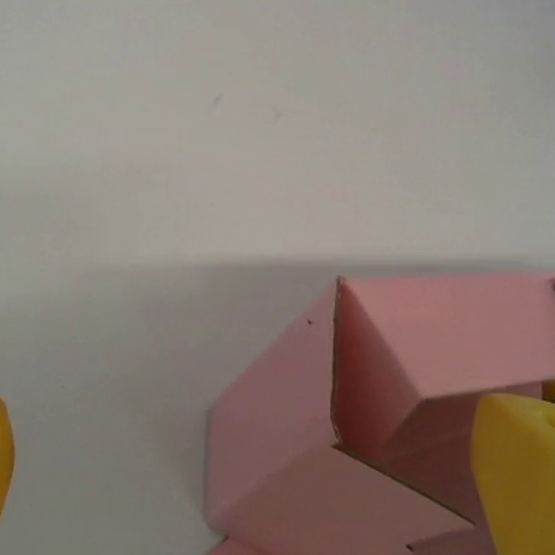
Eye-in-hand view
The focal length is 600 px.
Does the paper box at (444, 332) lie closer than 3.5 cm to the tips of the claw?
no
